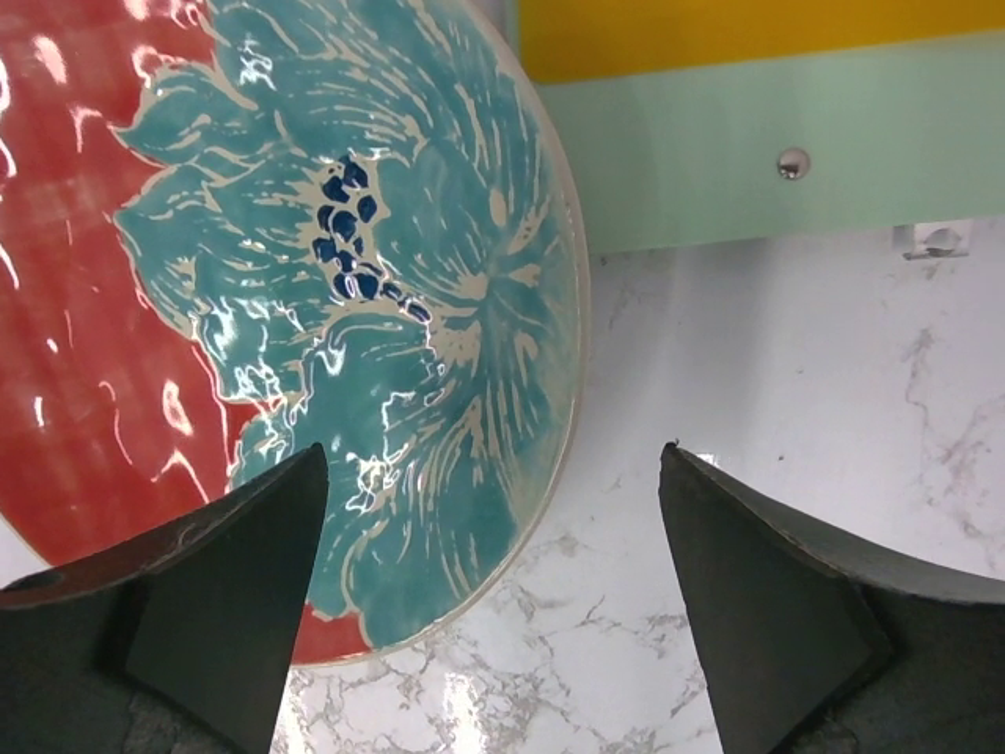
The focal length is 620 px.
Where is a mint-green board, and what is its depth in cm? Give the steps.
Pixel: (671, 150)
Endpoints: (771, 60), (792, 233)
Apparent span = √((792 - 771)² + (233 - 60)²) = 174 px
Physical span ≈ 4.4 cm
Depth = focal length · physical span / apparent span = 620 · 4.4 / 174 = 15.7 cm
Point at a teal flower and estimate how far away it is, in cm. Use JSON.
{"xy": [350, 223], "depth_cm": 16.5}
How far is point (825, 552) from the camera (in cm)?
8.4
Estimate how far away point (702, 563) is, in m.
0.119
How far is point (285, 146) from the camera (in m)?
0.164
